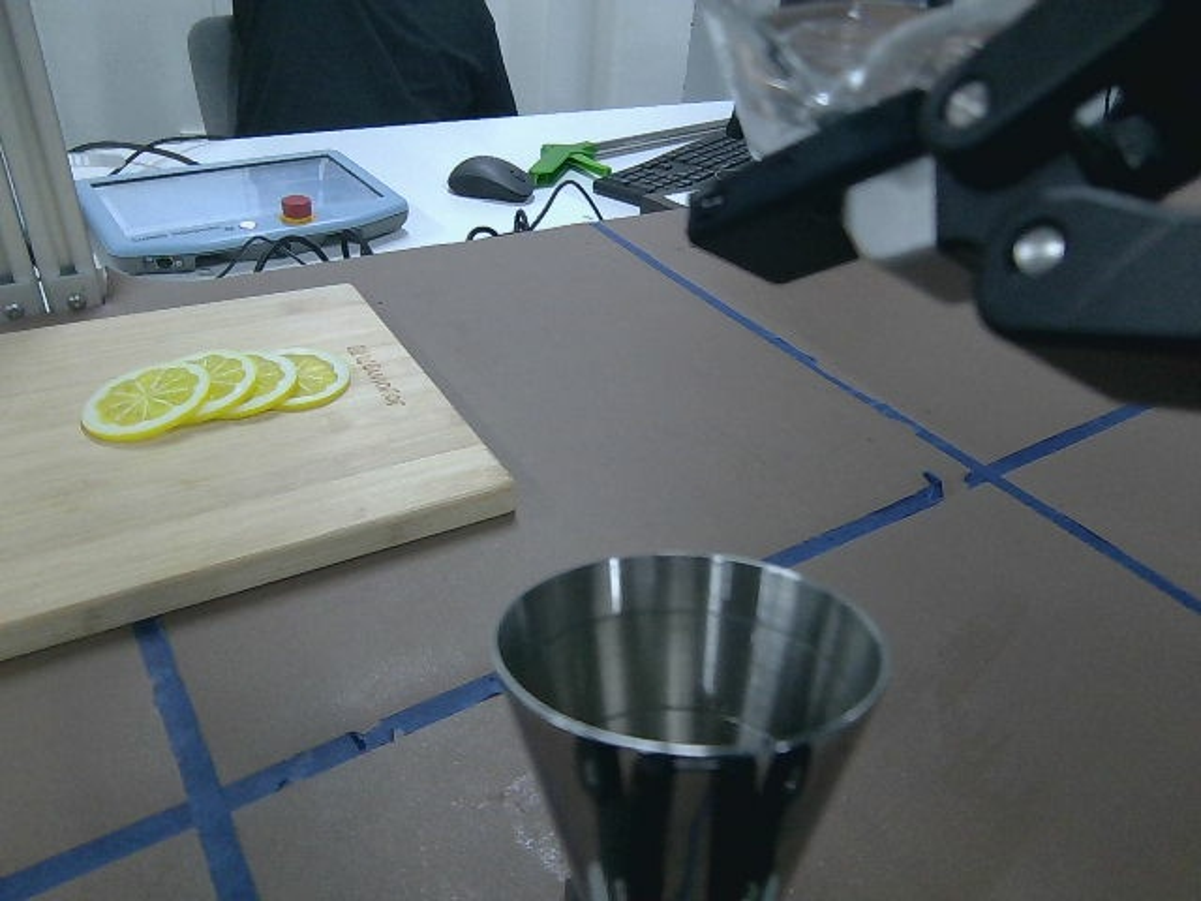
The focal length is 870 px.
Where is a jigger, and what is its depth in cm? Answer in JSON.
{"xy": [695, 695], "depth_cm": 13.9}
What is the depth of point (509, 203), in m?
1.053
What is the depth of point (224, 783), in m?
0.281
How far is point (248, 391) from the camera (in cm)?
42.4
